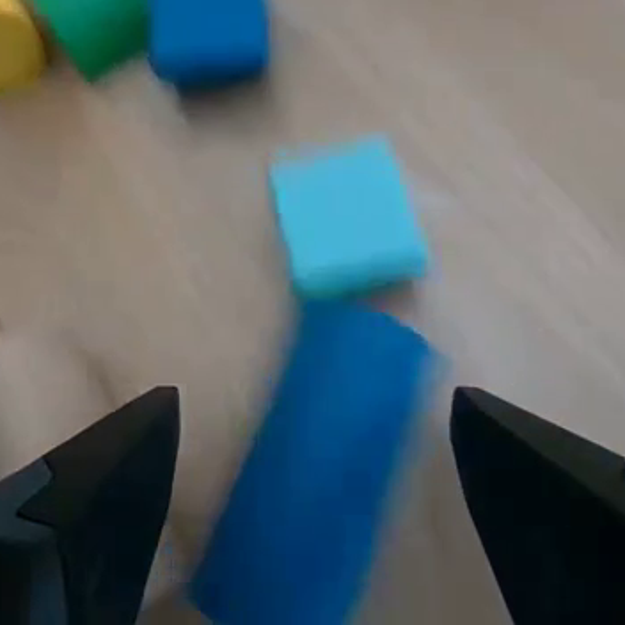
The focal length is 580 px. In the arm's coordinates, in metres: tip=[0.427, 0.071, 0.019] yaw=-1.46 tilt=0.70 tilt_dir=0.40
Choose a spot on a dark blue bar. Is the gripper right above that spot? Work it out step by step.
Dark blue bar: at (309, 457)
Spot straight below the gripper: (321, 409)
Offset right in the image ≈ -0.003 m
Offset up in the image ≈ -0.009 m
Image right, in the arm's axes = (cos(yaw), sin(yaw)) = (cos(-1.46), sin(-1.46)) = (0.111, -0.994)
Image up, in the arm's axes = (-sin(yaw), cos(yaw)) = (0.994, 0.111)
Move = offset right × image right + offset up × image up = -0.003 × (0.111, -0.994) + (-0.009) × (0.994, 0.111) = (-0.009, 0.002) m
Goal = tip + move = (0.427, 0.071) + (-0.009, 0.002) = (0.418, 0.073) m
Distance to move = √((-0.009)² + 0.002²) = 0.009 m
Lined up (within 0.02 m)? 0.009 < 0.02, so yes
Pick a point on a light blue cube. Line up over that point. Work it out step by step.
Light blue cube: at (350, 212)
Spot straight below the gripper: (321, 409)
Offset right in the image ≈ 0.007 m
Offset up in the image ≈ 0.044 m
Image right, in the arm's axes = (cos(yaw), sin(yaw)) = (cos(-1.46), sin(-1.46)) = (0.111, -0.994)
Image up, in the arm's axes = (-sin(yaw), cos(yaw)) = (0.994, 0.111)
Move = offset right × image right + offset up × image up = 0.007 × (0.111, -0.994) + 0.044 × (0.994, 0.111) = (0.045, -0.002) m
Goal = tip + move = (0.427, 0.071) + (0.045, -0.002) = (0.472, 0.069) m
Distance to move = √(0.045² + (-0.002)²) = 0.045 m
Lined up already (within 0.02 m)? 0.045 ≥ 0.02, so no
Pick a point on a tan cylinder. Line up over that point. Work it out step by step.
Tan cylinder: at (18, 393)
Spot straight below the gripper: (321, 409)
Offset right in the image ≈ -0.062 m
Offset up in the image ≈ 0.004 m
Image right, in the arm's axes = (cos(yaw), sin(yaw)) = (cos(-1.46), sin(-1.46)) = (0.111, -0.994)
Image up, in the arm's axes = (-sin(yaw), cos(yaw)) = (0.994, 0.111)
Move = offset right × image right + offset up × image up = -0.062 × (0.111, -0.994) + 0.004 × (0.994, 0.111) = (-0.003, 0.062) m
Goal = tip + move = (0.427, 0.071) + (-0.003, 0.062) = (0.424, 0.133) m
Distance to move = √((-0.003)² + 0.062²) = 0.062 m
Lined up already (within 0.02 m)? 0.062 ≥ 0.02, so no
